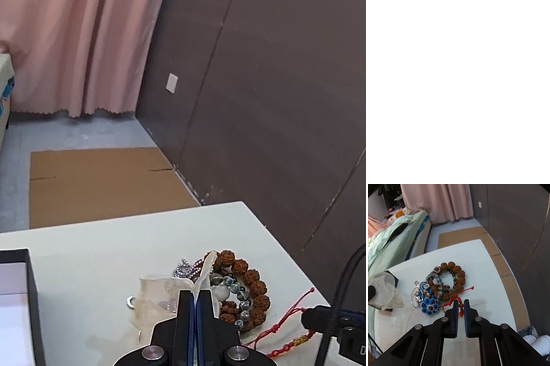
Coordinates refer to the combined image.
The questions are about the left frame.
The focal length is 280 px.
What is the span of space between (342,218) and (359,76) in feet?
1.169

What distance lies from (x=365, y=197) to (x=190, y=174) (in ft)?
2.512

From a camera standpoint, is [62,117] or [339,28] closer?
[339,28]

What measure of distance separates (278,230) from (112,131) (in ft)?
3.642

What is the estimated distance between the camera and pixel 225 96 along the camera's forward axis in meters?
0.971

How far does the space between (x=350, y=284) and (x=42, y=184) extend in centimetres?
110.2

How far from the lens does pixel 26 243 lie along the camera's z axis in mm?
250

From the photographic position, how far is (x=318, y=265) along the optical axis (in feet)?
2.112

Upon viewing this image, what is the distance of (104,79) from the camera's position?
4.781 ft

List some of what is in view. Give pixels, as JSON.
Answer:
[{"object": "small silver ring", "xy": [129, 303]}, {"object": "red cord bracelet", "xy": [284, 336]}, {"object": "sheer pouch", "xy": [156, 303]}]

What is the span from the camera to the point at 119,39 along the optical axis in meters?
1.360

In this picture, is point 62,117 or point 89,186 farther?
point 62,117

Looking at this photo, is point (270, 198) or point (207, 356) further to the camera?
point (270, 198)

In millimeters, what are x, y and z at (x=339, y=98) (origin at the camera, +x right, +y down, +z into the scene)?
(380, -225, 581)

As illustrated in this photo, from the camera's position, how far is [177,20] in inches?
49.42

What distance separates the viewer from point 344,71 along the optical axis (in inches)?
21.96

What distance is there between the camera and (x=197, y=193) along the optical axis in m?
1.159

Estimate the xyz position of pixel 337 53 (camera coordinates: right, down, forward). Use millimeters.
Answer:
(382, -348, 570)
